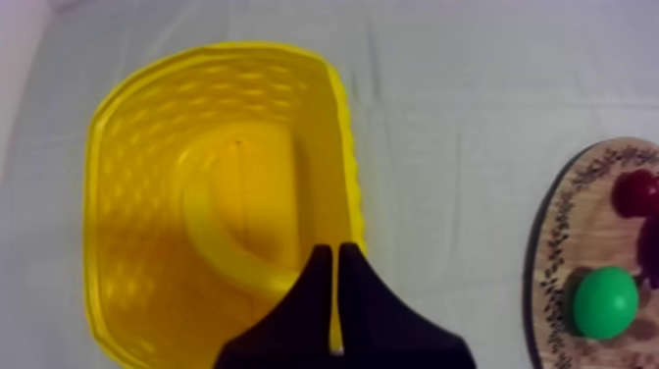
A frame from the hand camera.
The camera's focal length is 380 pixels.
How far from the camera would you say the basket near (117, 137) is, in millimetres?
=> Close to 268 millimetres.
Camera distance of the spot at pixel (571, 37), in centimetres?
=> Somewhere near 39.5 centimetres.
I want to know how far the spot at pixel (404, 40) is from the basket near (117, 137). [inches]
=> Estimated: 12.1 inches.
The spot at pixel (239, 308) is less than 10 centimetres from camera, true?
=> no
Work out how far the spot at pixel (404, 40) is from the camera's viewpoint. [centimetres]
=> It's 39.2 centimetres away.
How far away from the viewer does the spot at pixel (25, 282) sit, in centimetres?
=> About 32.6 centimetres from the camera.
